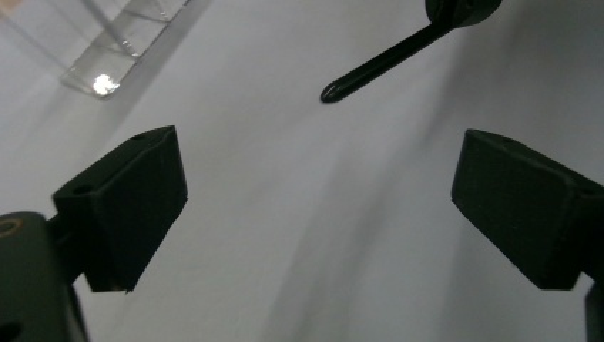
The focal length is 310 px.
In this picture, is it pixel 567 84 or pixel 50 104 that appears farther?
pixel 50 104

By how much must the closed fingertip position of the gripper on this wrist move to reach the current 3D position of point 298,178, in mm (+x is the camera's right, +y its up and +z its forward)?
(-7, -9, 79)

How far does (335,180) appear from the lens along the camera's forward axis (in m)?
0.183

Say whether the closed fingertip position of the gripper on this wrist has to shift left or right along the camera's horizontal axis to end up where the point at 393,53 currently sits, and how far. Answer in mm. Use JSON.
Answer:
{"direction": "right", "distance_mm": 32}

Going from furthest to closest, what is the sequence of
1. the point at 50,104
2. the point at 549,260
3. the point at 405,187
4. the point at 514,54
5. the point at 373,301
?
the point at 50,104 → the point at 514,54 → the point at 405,187 → the point at 373,301 → the point at 549,260

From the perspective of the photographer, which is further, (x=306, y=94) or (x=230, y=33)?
(x=230, y=33)

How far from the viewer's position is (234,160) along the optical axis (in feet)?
0.651

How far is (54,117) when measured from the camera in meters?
0.237

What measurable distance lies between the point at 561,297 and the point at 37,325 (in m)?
0.190

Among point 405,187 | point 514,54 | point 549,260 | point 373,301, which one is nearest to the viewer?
point 549,260

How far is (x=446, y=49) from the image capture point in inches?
8.27

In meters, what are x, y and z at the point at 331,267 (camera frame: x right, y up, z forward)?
(0.015, -0.051, 0.164)

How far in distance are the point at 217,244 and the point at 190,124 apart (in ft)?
0.290

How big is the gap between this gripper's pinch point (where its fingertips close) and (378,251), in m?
0.081

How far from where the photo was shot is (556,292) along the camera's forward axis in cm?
14.4

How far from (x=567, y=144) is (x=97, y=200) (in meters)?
0.219

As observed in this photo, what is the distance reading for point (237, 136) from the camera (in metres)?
0.205

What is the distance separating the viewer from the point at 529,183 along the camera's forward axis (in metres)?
0.070

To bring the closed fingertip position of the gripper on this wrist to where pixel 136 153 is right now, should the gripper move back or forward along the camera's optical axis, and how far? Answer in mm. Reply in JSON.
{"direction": "back", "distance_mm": 33}

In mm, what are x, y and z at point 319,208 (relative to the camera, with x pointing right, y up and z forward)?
(10, -21, 177)

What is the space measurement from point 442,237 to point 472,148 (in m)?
0.088

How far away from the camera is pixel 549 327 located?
0.456 feet

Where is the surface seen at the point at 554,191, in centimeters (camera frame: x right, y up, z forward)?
(5.3, -0.4, 6.4)

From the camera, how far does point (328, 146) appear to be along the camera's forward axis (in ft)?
0.632

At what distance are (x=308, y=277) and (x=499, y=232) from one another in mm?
105

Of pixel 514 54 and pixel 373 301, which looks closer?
pixel 373 301

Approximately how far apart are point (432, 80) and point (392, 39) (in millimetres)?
45
